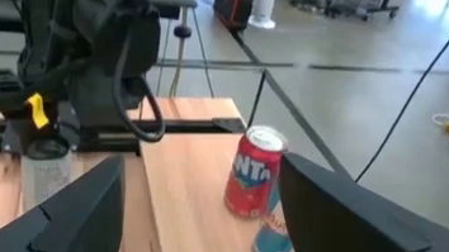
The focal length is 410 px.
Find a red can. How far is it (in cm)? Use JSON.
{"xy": [263, 144], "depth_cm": 52.2}
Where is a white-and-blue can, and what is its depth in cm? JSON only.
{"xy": [270, 243], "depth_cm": 48.8}
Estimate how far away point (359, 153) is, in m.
2.312
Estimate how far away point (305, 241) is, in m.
0.090
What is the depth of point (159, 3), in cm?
104.9
